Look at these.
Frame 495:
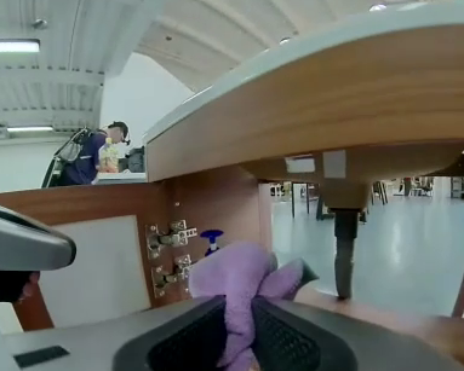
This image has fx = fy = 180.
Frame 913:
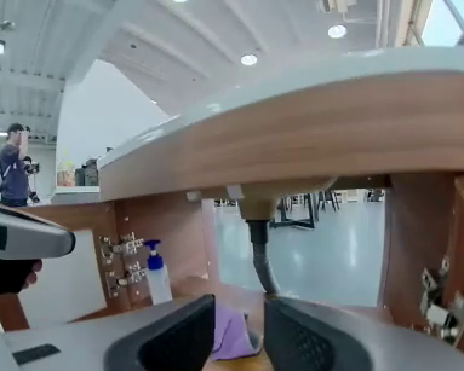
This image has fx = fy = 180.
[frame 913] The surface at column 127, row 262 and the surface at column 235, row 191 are 32.3 centimetres apart.
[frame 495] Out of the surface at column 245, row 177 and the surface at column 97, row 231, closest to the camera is the surface at column 97, row 231.
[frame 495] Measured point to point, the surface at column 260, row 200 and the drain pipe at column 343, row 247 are 32.1 centimetres apart.
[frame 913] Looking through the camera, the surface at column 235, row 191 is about 29.0 centimetres away.
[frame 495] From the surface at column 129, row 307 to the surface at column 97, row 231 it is 14.4 centimetres.
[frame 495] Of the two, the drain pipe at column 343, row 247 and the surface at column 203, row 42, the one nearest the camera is the drain pipe at column 343, row 247.
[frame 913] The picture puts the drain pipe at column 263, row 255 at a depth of 35.0 centimetres.
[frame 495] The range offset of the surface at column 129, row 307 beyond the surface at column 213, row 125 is 6.7 centimetres.
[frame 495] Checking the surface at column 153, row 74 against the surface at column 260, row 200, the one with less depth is the surface at column 260, row 200.
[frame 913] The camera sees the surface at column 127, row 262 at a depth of 38.2 centimetres.
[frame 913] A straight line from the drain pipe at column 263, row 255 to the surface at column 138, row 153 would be 29.5 centimetres long.
